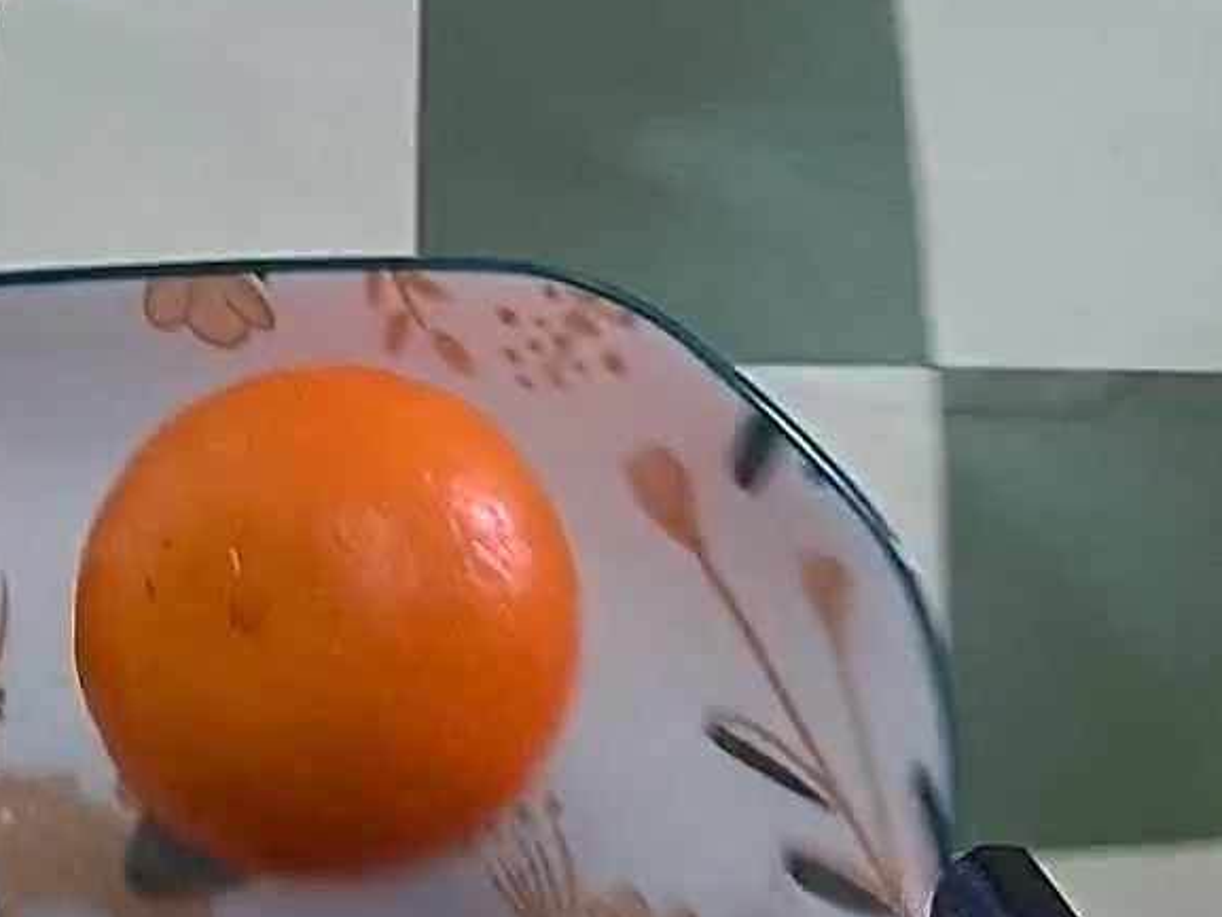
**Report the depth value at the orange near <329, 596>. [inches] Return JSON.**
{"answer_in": 5.6}

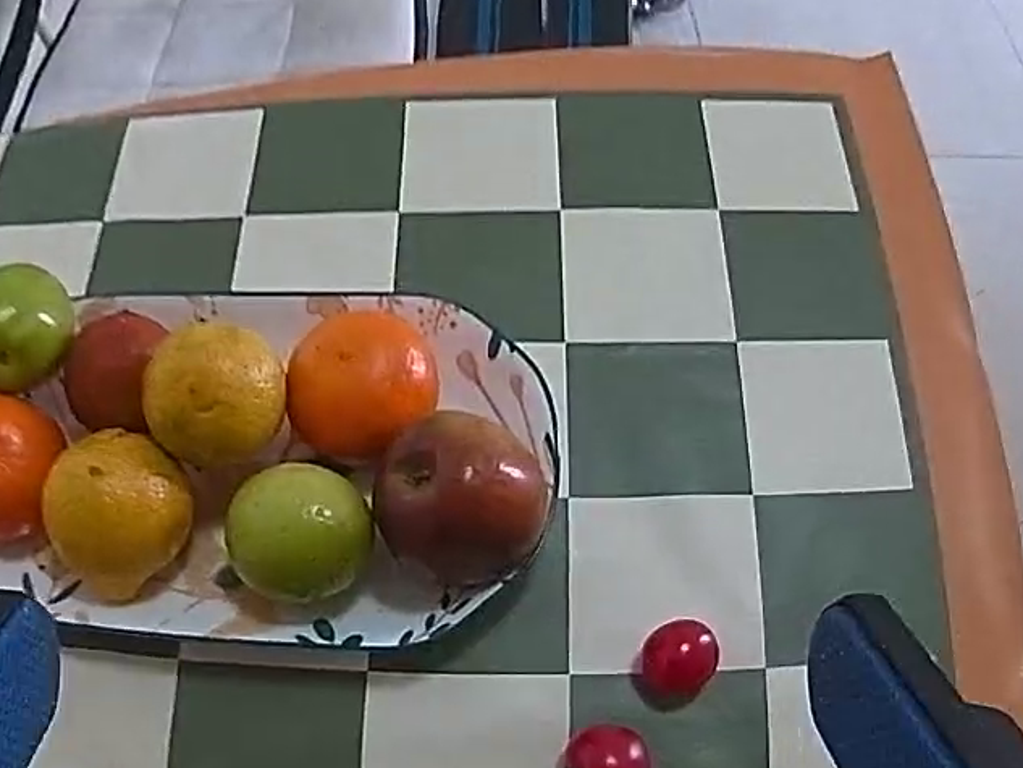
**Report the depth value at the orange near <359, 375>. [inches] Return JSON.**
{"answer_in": 15.4}

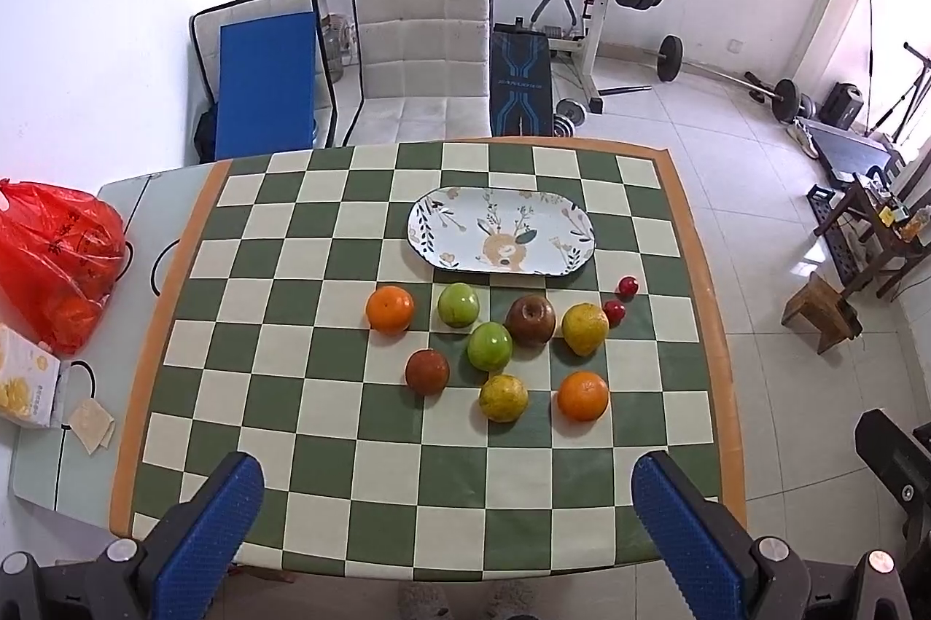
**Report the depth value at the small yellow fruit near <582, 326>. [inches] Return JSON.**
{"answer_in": 21.7}

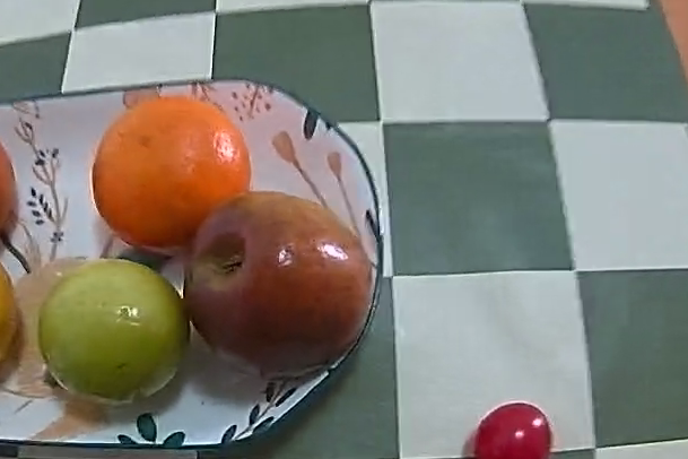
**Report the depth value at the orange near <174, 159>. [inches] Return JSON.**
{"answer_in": 10.0}

